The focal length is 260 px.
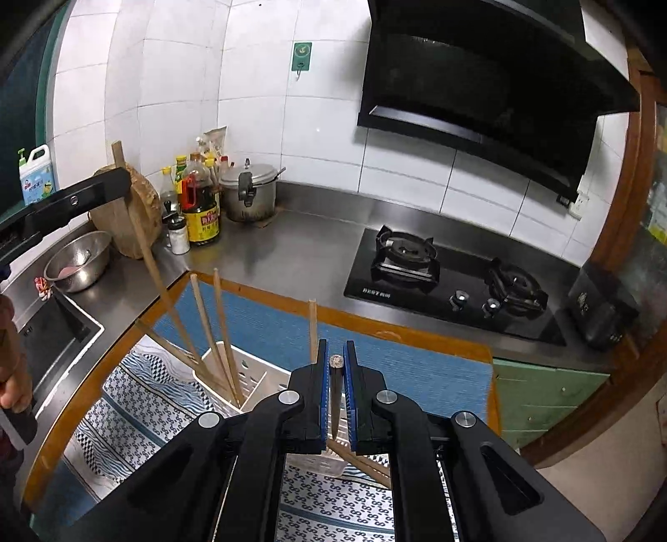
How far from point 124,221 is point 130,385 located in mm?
506

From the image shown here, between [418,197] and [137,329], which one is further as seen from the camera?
[418,197]

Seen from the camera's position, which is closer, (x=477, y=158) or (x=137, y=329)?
(x=137, y=329)

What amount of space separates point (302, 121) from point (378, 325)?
786 mm

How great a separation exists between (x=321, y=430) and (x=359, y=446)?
1.3cm

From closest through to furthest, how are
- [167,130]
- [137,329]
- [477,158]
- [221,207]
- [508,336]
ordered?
[137,329] → [508,336] → [167,130] → [477,158] → [221,207]

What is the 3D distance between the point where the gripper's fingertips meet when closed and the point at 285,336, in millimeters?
356

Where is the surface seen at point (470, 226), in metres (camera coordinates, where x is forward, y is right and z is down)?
(0.871, 0.530, -0.222)

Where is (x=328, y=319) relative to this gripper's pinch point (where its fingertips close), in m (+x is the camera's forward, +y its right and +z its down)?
(0.402, -0.009, 0.037)

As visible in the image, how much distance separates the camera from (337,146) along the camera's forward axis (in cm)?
85.9

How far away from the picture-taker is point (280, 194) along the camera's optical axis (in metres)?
1.00

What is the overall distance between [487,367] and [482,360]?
0.212 ft

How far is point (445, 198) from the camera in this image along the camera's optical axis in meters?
0.87

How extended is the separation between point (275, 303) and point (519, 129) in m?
0.94

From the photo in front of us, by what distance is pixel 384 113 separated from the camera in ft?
2.32

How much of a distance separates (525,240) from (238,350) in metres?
1.12

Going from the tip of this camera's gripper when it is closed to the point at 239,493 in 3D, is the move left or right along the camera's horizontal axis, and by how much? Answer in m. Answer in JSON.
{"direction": "left", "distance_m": 0.022}

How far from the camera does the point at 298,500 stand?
245 mm

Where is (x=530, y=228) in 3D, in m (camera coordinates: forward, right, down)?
(0.812, 0.820, -0.230)

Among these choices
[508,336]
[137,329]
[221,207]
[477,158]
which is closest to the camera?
[137,329]

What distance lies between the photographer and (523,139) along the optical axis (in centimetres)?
58.6

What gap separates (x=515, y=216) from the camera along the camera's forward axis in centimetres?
81.3

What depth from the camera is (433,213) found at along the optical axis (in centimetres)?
89.0

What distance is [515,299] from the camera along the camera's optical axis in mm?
675

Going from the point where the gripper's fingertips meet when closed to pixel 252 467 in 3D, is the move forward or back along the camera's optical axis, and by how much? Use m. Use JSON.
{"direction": "back", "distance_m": 0.079}

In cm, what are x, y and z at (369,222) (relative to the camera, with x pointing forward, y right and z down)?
(97.6, 14.7, -23.9)
